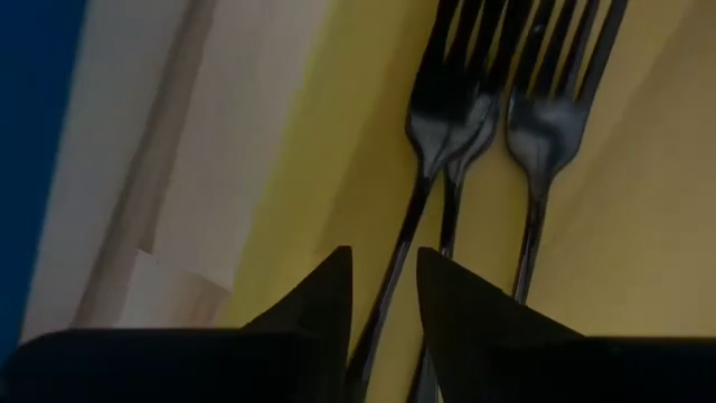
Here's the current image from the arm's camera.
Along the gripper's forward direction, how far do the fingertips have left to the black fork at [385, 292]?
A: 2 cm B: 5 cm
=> A
